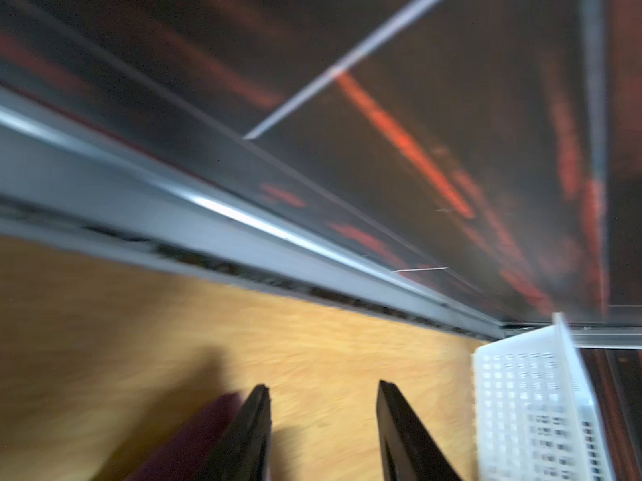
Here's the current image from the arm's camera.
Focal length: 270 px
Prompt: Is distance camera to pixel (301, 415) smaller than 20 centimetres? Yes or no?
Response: Yes.

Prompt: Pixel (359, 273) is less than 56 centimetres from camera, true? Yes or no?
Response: Yes.

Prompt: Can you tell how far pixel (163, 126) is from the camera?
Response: I'd say 10.7 centimetres.

